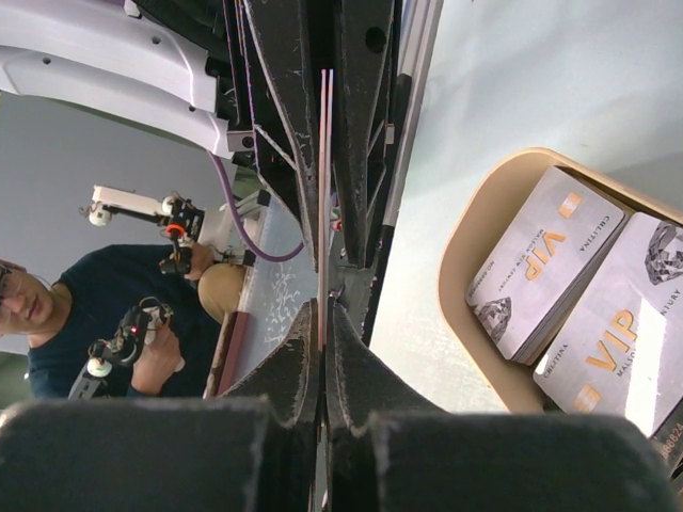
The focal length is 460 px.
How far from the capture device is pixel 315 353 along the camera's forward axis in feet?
0.323

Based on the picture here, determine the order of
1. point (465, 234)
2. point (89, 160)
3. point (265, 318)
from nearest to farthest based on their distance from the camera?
point (465, 234) → point (265, 318) → point (89, 160)

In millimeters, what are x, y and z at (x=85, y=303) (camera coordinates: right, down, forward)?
(-665, 124, 1171)

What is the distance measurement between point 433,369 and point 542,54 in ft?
0.719

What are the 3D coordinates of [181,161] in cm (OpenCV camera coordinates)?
(-74.7, -44.1, 212.5)

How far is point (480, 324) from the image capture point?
254 mm

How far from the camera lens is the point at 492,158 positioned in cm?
31.8

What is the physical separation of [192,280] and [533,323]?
0.946m

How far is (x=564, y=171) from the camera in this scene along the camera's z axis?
227 mm

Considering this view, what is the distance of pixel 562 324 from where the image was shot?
0.686ft

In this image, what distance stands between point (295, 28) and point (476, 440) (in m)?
0.154

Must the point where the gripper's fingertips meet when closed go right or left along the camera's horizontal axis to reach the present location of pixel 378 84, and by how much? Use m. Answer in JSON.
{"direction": "right", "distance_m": 0.019}

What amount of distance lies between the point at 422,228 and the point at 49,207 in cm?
203.0

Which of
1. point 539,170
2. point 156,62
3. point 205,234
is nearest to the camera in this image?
point 539,170

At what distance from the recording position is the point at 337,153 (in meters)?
0.163

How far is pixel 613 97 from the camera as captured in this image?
0.241m

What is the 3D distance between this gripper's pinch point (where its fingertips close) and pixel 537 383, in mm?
121

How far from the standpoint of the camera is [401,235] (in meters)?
0.408

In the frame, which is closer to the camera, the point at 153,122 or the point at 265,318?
the point at 153,122

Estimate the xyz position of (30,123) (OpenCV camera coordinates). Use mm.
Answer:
(-1345, -574, 1931)

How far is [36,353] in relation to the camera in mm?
1095

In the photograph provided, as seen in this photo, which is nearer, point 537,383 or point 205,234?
point 537,383

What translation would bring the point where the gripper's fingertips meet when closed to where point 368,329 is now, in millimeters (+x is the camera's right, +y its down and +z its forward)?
(30, 50, 271)

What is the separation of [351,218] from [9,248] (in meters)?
2.187

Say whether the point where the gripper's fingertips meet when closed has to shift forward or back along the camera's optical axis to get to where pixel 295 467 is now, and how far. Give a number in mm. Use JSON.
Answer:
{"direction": "back", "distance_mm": 101}

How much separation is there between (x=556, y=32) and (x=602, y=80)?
2.43 inches

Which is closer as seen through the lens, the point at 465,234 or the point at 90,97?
the point at 465,234
